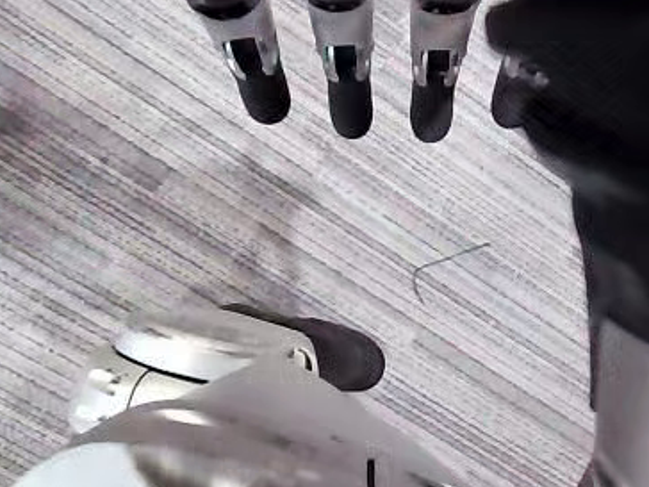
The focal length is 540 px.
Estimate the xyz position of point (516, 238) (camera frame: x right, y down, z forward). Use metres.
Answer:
(0.219, -0.006, 0.592)

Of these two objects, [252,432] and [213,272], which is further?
[213,272]

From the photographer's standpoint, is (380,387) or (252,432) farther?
(380,387)

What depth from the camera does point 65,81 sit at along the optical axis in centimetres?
57.2

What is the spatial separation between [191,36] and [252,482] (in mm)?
542

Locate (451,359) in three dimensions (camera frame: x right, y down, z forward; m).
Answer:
(0.140, 0.127, 0.575)

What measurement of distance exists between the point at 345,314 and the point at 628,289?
0.510 m

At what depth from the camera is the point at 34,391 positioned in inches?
21.73

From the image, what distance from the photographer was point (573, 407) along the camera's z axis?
1.890 feet

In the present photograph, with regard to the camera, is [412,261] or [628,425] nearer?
[628,425]

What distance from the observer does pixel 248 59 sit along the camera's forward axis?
15.5cm

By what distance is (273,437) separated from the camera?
0.149 meters

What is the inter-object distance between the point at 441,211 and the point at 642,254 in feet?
1.755

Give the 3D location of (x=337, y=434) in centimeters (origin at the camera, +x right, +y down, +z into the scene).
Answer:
(0.5, 6.4, 18.1)

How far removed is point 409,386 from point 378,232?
169 mm

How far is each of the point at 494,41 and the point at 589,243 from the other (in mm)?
30

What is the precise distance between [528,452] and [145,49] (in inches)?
23.04

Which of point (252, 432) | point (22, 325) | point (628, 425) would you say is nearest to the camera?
point (628, 425)

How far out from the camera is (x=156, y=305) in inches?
22.14

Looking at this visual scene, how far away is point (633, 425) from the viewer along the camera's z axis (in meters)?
0.077

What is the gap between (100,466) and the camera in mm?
137

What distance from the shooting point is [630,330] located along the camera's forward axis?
71mm

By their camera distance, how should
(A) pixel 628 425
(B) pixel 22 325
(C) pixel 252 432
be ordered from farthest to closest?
(B) pixel 22 325 > (C) pixel 252 432 > (A) pixel 628 425
